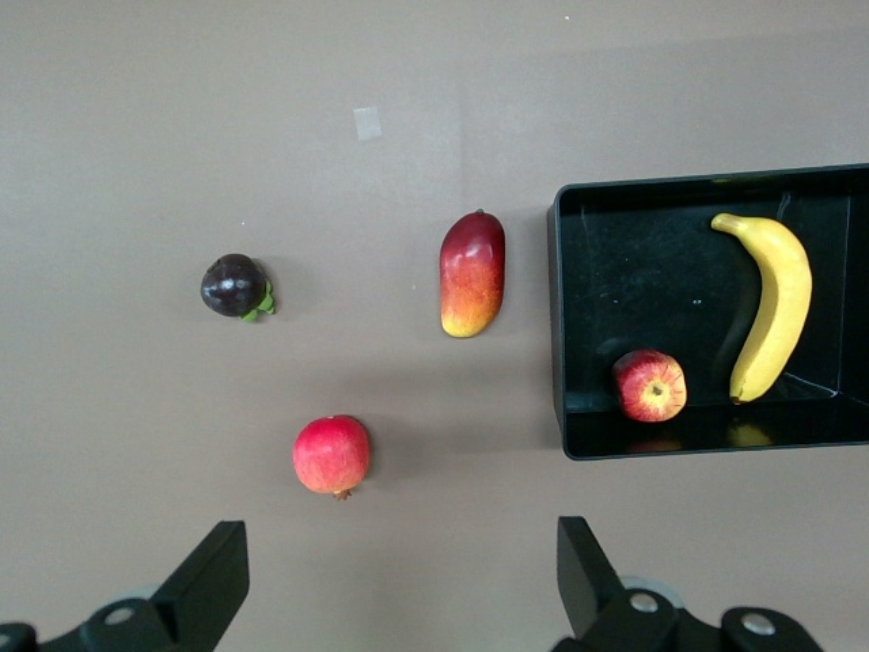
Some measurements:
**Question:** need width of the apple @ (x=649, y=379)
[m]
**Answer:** 0.062

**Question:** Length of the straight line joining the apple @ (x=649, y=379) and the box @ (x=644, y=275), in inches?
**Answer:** 4.4

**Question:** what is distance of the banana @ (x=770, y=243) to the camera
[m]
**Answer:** 0.495

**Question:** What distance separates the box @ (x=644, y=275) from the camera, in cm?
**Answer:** 53.6

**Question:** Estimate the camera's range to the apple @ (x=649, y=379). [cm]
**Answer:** 49.7

